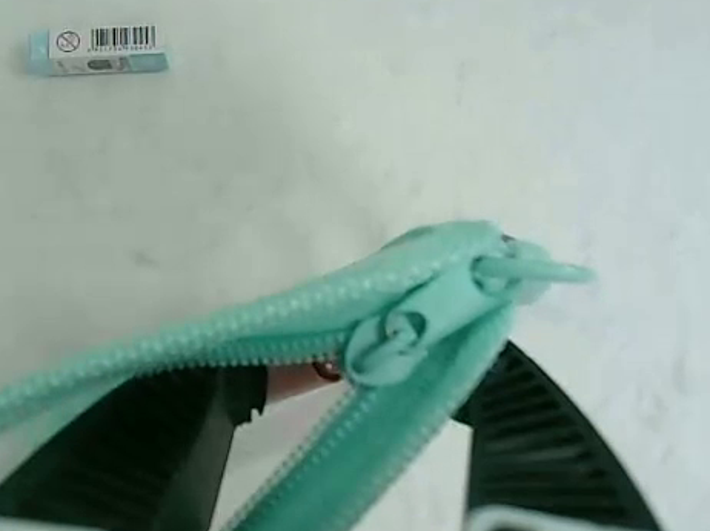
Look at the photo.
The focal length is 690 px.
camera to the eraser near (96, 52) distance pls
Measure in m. 0.290 m.
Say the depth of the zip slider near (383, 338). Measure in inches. 4.1 in.
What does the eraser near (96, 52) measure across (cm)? 2.0 cm.
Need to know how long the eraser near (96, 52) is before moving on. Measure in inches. 2.2 in.
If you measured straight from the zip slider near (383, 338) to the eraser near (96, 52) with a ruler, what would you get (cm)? 22.8 cm.
